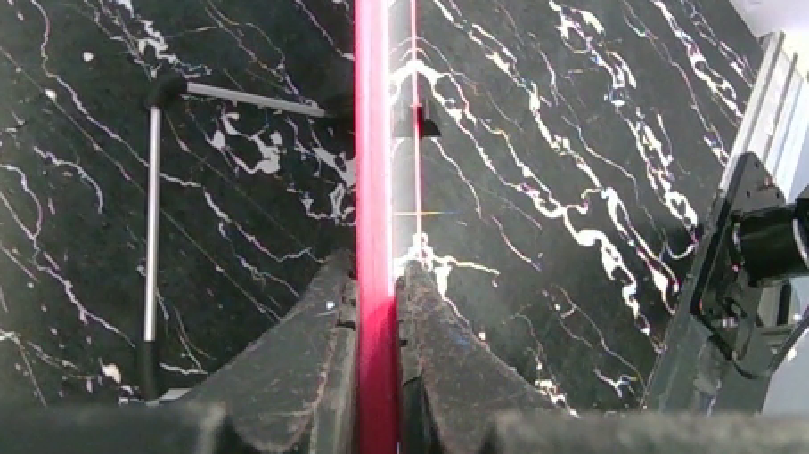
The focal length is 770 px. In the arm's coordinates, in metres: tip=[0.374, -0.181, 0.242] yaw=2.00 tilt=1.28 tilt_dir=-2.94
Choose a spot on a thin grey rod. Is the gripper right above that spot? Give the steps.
Thin grey rod: at (152, 225)
Spot straight below the gripper: (52, 355)
Gap right in the picture ~ 0.036 m
Gap up in the picture ~ 0.062 m
Picture right, in the arm's axes = (cos(yaw), sin(yaw)) = (cos(2.00), sin(2.00)) = (-0.416, 0.909)
Picture up, in the arm's axes = (-sin(yaw), cos(yaw)) = (-0.909, -0.416)
Move = gap right * picture right + gap up * picture up = 0.036 * (-0.416, 0.909) + 0.062 * (-0.909, -0.416) = (-0.071, 0.007) m
New position = tip + move = (0.374, -0.181) + (-0.071, 0.007) = (0.303, -0.174) m
Distance to move = sqrt((-0.071)**2 + 0.007**2) = 0.071 m
Lined up (within 0.02 m)? 0.071 >= 0.02, so no
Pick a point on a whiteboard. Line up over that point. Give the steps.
Whiteboard: at (373, 11)
Spot straight below the gripper: (52, 355)
Gap right in the picture ~ -0.016 m (measured in the arm's xy plane; from this camera angle, the point appears right of the landing spot)
Gap up in the picture ~ 0.042 m
Picture right, in the arm's axes = (cos(yaw), sin(yaw)) = (cos(2.00), sin(2.00)) = (-0.416, 0.909)
Picture up, in the arm's axes = (-sin(yaw), cos(yaw)) = (-0.909, -0.416)
Move = gap right * picture right + gap up * picture up = -0.016 * (-0.416, 0.909) + 0.042 * (-0.909, -0.416) = (-0.032, -0.032) m
New position = tip + move = (0.374, -0.181) + (-0.032, -0.032) = (0.342, -0.213) m
Distance to move = sqrt((-0.032)**2 + (-0.032)**2) = 0.045 m
Already lined up (within 0.02 m)? 0.045 >= 0.02, so no
